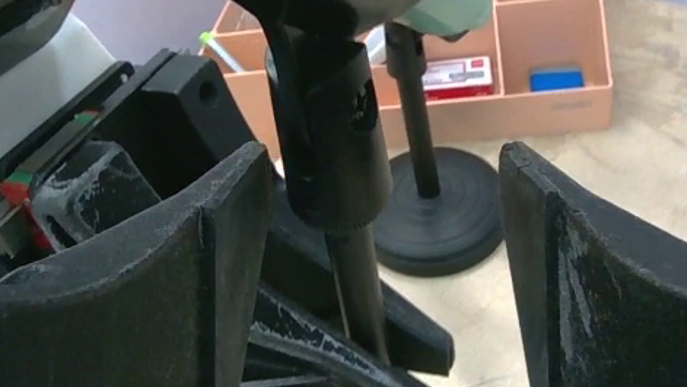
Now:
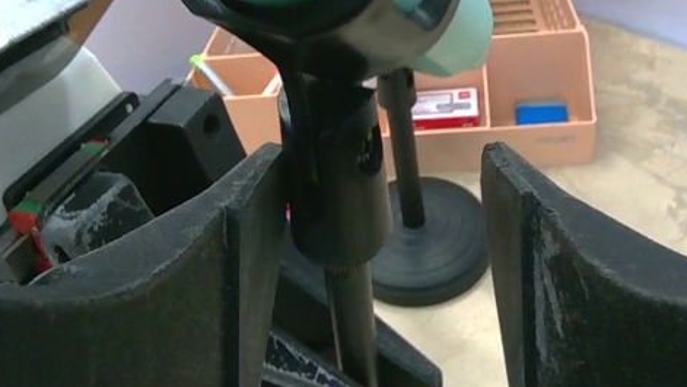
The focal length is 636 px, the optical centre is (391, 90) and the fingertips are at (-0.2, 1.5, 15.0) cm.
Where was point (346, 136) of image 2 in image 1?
[337, 92]
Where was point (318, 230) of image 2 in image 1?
[316, 194]
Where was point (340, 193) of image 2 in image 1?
[335, 154]
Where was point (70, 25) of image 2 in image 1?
out of view
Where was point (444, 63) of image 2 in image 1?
[442, 18]
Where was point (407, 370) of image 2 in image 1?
[417, 336]
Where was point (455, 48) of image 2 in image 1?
[453, 0]
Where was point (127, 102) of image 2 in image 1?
[122, 72]
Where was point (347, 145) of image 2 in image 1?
[339, 102]
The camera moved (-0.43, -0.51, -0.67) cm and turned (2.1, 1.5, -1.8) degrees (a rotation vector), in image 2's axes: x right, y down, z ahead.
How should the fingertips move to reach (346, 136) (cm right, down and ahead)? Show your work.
Same point in image 1: (337, 92)
Lens distortion: small
Without the rotation = (337, 92) rotated by (-2.1, -1.5, 1.8) degrees = (320, 113)
Disparity in x = 320 − 346 = -26 px
Pixels from centre = 320 − 391 = -71 px
Depth = (focal length × move right − pixels from centre × move ahead) / disparity = (636 × (-0.43) − (-71) × (-0.67)) / (-26) = (-273.48 − 47.57) / (-26) = -321.05 / (-26) = 12.3 cm
Right of the camera = (x − centre x) × depth / focal length = (346 − 391) × 12.3 / 636 = -0.9 cm
Down from the camera = (y − centre y) × depth / focal length = (136 − 90) × 12.3 / 636 = 0.9 cm
From the fingertips = (right, down, depth) − fingertips = (-0.9, 0.9, 12.3) − (-0.2, 1.5, 15.0) = (-0.7, -0.6, -2.7) cm
Is that point where the fingertips would close? no
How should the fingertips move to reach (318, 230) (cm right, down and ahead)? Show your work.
Same point in image 1: (316, 194)
Lens distortion: small
Without the rotation = (316, 194) rotated by (-2.1, -1.5, 1.8) degrees = (295, 216)
Disparity in x = 295 − 318 = -23 px
Pixels from centre = 295 − 391 = -96 px
Depth = (focal length × move right − pixels from centre × move ahead) / disparity = (636 × (-0.43) − (-96) × (-0.67)) / (-23) = (-273.48 − 64.32) / (-23) = -337.8 / (-23) = 14.7 cm
Right of the camera = (x − centre x) × depth / focal length = (318 − 391) × 14.7 / 636 = -1.7 cm
Down from the camera = (y − centre y) × depth / focal length = (230 − 90) × 14.7 / 636 = 3.2 cm
From the fingertips = (right, down, depth) − fingertips = (-1.7, 3.2, 14.7) − (-0.2, 1.5, 15.0) = (-1.5, 1.7, -0.3) cm
Is that point where the fingertips would close? yes
